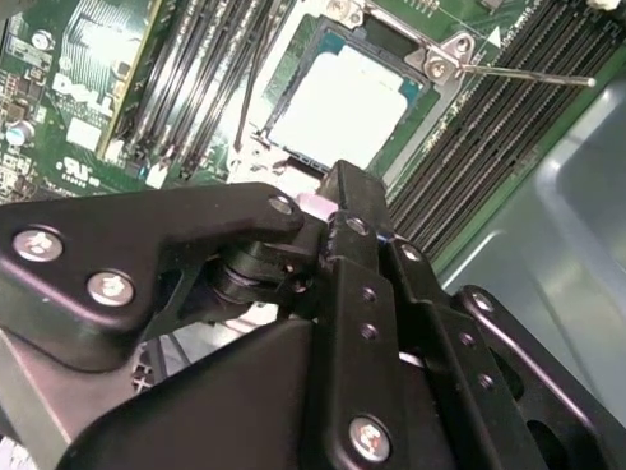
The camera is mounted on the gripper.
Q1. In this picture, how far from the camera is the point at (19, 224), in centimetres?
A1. Estimated at 7.4 cm.

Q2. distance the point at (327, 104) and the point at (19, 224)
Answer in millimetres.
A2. My estimate is 153 mm.

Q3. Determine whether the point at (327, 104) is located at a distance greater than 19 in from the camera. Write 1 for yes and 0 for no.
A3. 0

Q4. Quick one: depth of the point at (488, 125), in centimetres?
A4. The camera is 21.8 cm from the point at (488, 125).

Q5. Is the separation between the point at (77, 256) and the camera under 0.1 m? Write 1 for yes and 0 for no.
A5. 1

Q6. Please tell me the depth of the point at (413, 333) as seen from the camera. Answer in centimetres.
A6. Somewhere near 10.6 cm.

